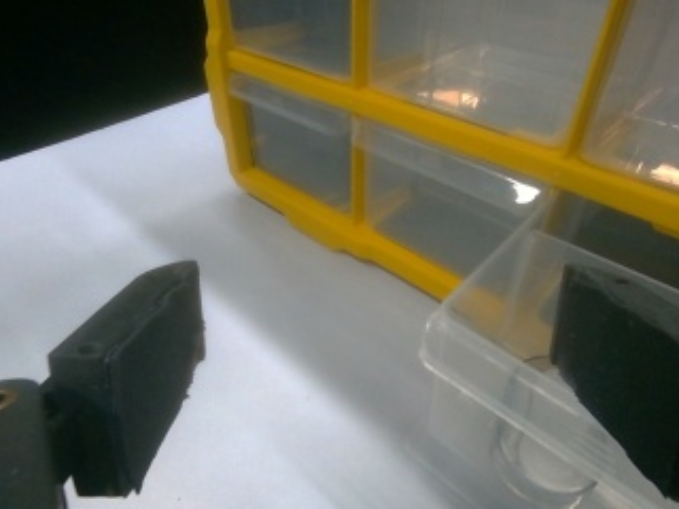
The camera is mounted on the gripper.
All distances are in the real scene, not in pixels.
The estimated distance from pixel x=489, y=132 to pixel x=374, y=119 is 6.8 centimeters.
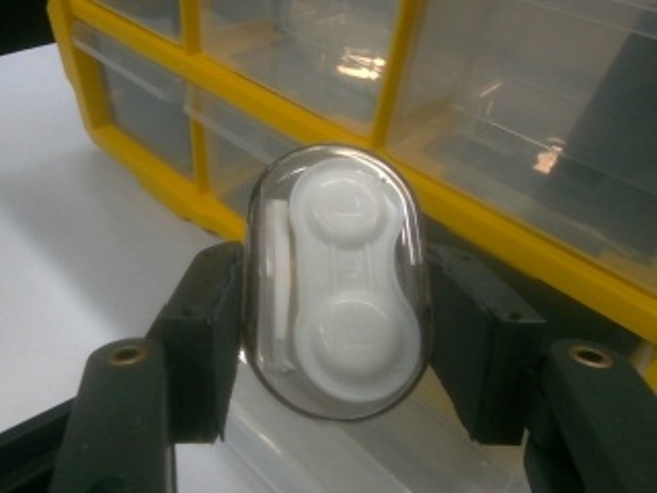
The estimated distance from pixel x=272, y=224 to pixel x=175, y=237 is 23.6 centimeters.
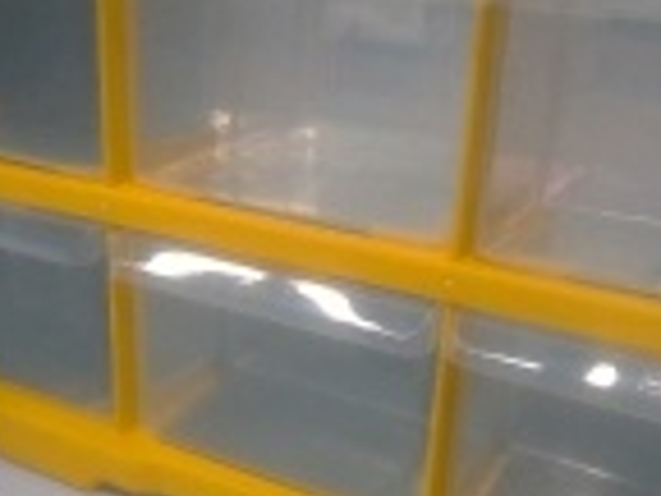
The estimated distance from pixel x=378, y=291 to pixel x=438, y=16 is 7.8 centimeters.
